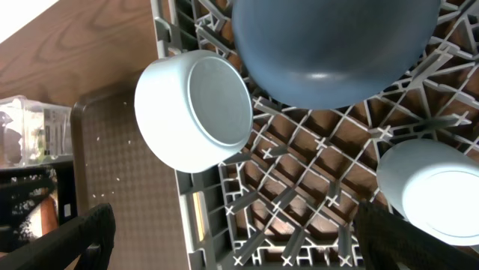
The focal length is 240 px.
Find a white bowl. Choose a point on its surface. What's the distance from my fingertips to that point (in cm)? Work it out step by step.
Where the fingertips would meet: pixel (236, 223), depth ≈ 9.5 cm
White bowl: pixel (193, 111), depth ≈ 18.3 cm
Ahead = object depth - fingertip depth = 18.3 - 9.5 = 8.8 cm
Right of the fingertips ≈ -3.3 cm
Down from the fingertips ≈ -5.2 cm
Total distance = √(ahead² + right² + down²) = √(8.8² + (-3.3)² + (-5.2)²) = 10.7 cm
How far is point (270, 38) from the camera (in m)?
0.23
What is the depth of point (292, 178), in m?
0.32
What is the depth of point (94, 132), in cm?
48.3
